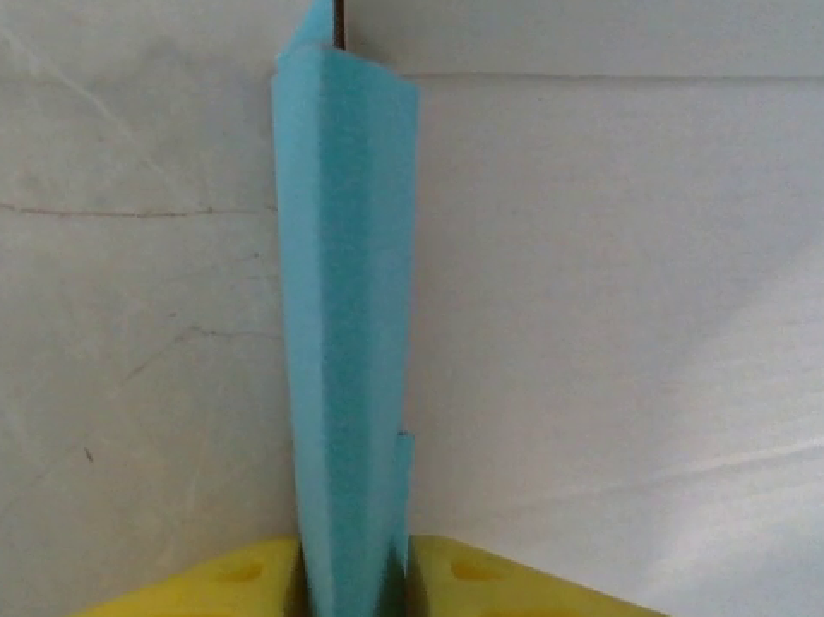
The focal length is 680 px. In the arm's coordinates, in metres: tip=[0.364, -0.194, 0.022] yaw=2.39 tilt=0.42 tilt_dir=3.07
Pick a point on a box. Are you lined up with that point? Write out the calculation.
Box: at (346, 297)
Spot straight below the gripper: (355, 570)
Error right in the image ≈ -0.006 m
Error up in the image ≈ 0.041 m
Image right, in the arm's axes = (cos(yaw), sin(yaw)) = (cos(2.39), sin(2.39)) = (-0.731, 0.683)
Image up, in the arm's axes = (-sin(yaw), cos(yaw)) = (-0.683, -0.731)
Move = error right × image right + error up × image up = -0.006 × (-0.731, 0.683) + 0.041 × (-0.683, -0.731) = (-0.024, -0.034) m
New position = tip + move = (0.364, -0.194) + (-0.024, -0.034) = (0.340, -0.228) m
Length of the move = √((-0.024)² + (-0.034)²) = 0.042 m
Lined up (within 0.02 m)? 0.042 ≥ 0.02, so no
